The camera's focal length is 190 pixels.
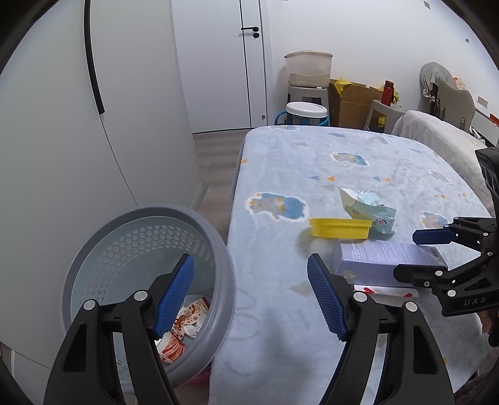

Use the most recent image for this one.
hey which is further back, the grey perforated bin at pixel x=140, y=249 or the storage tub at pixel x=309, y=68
I'd go with the storage tub.

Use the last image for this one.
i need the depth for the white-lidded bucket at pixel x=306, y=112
The depth is 950 mm.

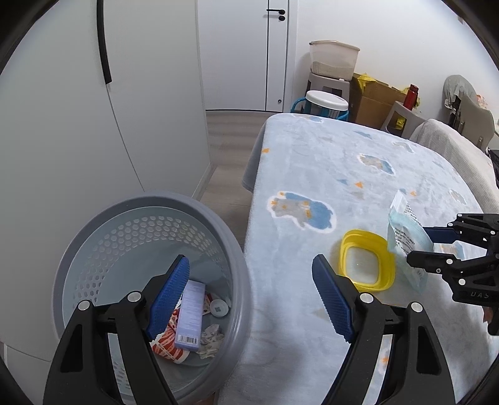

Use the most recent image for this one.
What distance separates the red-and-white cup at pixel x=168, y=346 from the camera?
Approximately 257 mm.

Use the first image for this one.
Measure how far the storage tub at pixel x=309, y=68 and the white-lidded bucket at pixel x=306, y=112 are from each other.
Somewhere around 522 mm.

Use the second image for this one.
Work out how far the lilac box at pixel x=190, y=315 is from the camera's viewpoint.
It's about 305 mm away.

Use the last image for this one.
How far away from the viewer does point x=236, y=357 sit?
I'd estimate 121 mm.

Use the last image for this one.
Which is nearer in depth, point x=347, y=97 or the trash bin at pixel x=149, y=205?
That would be the trash bin at pixel x=149, y=205.

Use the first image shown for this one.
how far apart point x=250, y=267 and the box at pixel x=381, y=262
Roughly 137 mm in a straight line.

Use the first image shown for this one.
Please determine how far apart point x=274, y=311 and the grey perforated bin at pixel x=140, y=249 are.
That's roughly 263 mm.

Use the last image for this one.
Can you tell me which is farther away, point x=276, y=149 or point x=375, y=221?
Looks like point x=276, y=149.

